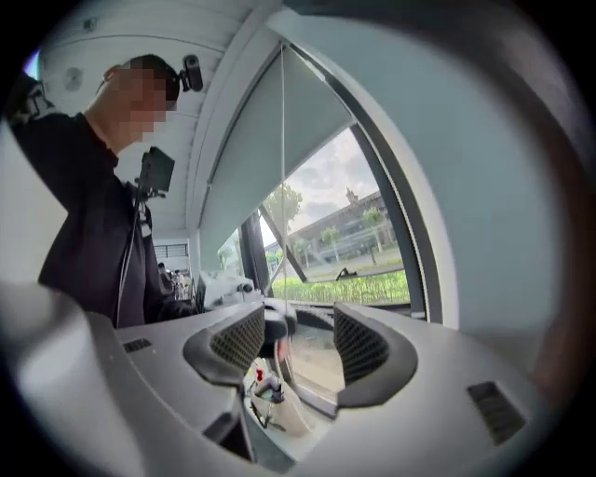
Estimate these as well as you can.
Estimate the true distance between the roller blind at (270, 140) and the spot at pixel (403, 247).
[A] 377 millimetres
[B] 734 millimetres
[B] 734 millimetres
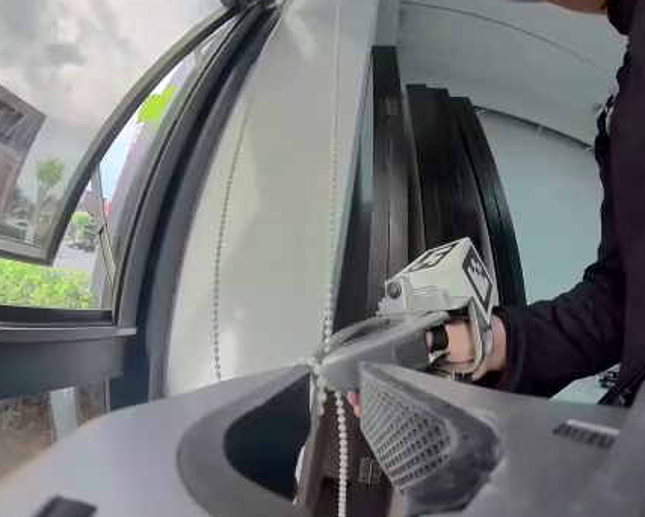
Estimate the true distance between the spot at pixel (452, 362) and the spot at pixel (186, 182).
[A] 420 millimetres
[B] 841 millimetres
[A] 420 millimetres
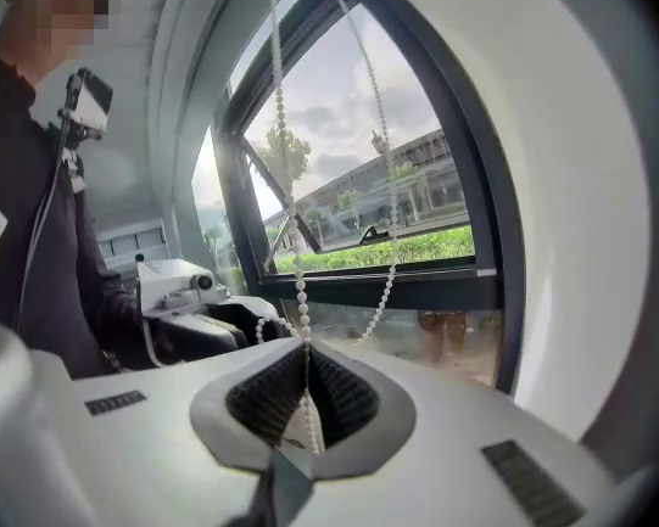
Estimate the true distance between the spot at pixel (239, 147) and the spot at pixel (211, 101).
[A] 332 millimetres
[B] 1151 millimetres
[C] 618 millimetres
[A] 332 millimetres
